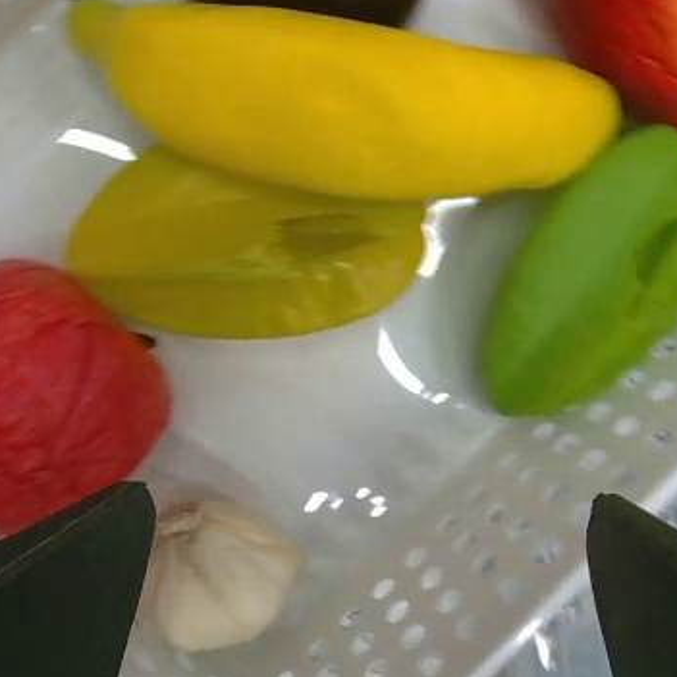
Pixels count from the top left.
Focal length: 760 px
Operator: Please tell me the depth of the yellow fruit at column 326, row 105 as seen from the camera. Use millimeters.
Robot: 166
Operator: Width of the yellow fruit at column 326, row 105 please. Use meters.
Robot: 0.039
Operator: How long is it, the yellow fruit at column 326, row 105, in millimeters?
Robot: 134
